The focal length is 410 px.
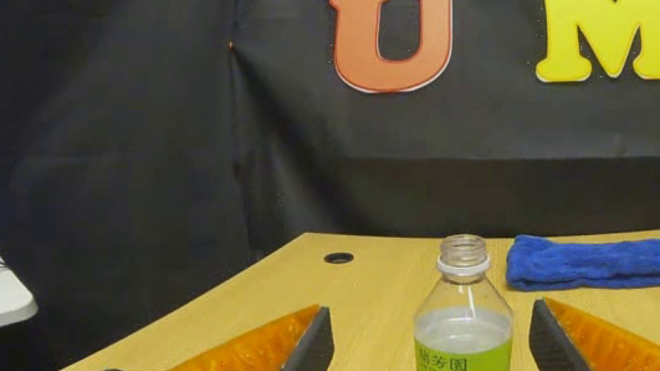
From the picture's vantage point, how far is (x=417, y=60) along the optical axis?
0.812 metres

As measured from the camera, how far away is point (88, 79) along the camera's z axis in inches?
26.54

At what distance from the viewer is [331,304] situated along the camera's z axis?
54.3 cm

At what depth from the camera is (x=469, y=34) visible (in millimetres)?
759

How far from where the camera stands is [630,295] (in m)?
0.410

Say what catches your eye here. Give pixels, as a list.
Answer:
- water bottle (464, 364)

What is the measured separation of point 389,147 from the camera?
2.784 feet

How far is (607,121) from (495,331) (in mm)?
692

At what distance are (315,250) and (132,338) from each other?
0.442m

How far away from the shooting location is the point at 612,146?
645mm

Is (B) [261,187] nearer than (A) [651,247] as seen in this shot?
No

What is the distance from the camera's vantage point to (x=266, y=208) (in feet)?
3.192

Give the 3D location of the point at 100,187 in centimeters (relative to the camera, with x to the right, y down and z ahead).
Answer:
(-46.7, 1.6, 70.5)

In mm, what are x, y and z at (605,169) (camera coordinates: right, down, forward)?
(548, -25, 659)

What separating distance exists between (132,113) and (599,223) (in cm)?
100.8

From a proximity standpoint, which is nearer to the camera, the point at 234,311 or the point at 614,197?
the point at 234,311

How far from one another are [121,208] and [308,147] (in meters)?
0.453

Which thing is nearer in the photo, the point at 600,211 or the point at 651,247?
the point at 651,247
